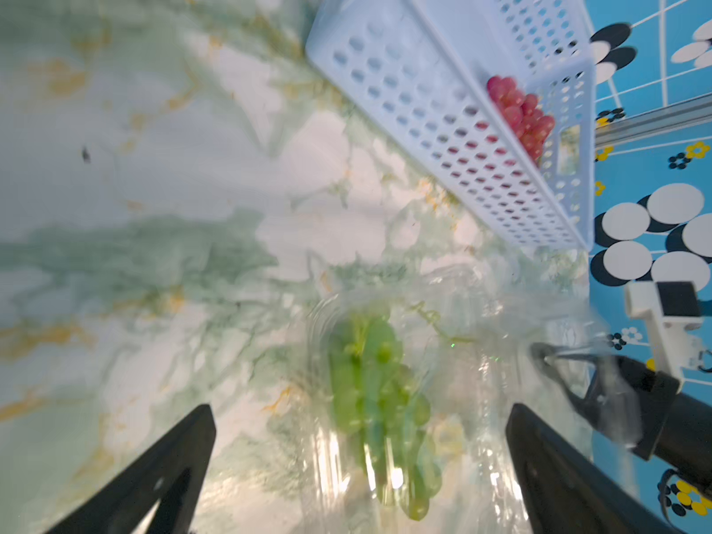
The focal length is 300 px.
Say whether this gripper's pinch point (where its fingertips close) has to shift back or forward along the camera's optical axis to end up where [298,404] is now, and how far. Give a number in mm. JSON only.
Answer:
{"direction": "forward", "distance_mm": 85}

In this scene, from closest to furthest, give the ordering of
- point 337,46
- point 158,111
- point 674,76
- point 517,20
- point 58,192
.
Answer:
1. point 58,192
2. point 158,111
3. point 337,46
4. point 517,20
5. point 674,76

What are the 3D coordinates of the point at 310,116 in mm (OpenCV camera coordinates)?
(-29, -92, 190)

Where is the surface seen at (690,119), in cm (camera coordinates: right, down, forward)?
(66.7, -27.6, 58.3)

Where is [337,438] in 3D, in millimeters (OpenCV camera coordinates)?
(-12, 104, 201)

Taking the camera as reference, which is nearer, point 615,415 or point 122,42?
point 122,42

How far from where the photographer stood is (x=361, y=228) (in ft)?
0.716

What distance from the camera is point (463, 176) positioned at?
25.1cm

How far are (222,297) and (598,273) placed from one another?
0.811m

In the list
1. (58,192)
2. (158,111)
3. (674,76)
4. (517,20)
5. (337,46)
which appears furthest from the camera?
(674,76)

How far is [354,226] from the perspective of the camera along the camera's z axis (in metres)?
0.214

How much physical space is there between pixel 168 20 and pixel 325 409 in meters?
0.217

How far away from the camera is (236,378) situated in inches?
6.27

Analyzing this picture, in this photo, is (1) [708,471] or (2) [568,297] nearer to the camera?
(1) [708,471]

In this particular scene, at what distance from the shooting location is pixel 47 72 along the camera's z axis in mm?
112

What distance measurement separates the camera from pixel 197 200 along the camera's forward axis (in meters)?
0.147

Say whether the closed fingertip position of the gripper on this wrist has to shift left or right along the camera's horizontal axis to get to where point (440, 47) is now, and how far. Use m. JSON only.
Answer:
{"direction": "right", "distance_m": 0.043}

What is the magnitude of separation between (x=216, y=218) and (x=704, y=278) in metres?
0.833

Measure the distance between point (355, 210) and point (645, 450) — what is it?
284 mm

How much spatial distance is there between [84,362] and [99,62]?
0.117 meters

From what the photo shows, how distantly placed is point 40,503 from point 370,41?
235mm

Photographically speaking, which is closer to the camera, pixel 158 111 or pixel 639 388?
pixel 158 111

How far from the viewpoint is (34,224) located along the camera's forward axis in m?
0.111

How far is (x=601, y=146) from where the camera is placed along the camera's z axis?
69.2 cm

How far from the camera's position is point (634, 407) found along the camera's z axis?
9.94 inches

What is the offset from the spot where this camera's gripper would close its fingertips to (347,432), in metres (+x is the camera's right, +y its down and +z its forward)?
(-0.005, 0.057, 0.106)

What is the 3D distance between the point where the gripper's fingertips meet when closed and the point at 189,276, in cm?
10.2
